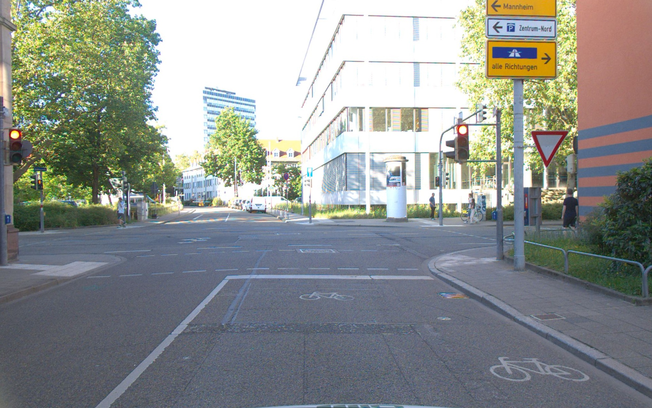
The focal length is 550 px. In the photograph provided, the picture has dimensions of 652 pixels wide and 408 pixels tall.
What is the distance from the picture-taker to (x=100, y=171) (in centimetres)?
4827

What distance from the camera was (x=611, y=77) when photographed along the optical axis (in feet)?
51.6

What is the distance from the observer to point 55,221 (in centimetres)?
3328

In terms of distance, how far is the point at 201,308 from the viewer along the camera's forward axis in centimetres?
797

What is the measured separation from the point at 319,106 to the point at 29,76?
40.9 m

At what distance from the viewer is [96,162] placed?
4258 cm

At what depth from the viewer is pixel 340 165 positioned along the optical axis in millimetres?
50902

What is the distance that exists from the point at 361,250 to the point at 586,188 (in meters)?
7.24

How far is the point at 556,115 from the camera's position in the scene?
1463 inches

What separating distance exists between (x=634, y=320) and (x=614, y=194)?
321cm

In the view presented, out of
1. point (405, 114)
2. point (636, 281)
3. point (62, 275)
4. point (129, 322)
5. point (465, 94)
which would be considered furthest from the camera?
point (405, 114)

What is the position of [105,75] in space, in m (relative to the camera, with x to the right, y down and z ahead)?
(-13.34, -7.06, 32.42)

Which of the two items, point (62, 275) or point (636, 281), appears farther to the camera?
point (62, 275)

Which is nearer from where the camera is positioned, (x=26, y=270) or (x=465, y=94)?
(x=26, y=270)

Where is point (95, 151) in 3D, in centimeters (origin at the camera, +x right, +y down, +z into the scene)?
(-1746, -348, 4068)

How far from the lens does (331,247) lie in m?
17.6

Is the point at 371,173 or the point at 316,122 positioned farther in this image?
the point at 316,122

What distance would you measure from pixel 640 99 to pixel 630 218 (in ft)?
23.1

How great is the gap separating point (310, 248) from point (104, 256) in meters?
6.27

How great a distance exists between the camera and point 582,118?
17.1m

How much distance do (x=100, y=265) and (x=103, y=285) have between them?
13.3ft

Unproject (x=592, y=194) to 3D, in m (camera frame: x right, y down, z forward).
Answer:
(7.96, -0.18, 16.74)

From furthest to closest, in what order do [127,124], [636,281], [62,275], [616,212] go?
[127,124] > [62,275] > [616,212] > [636,281]
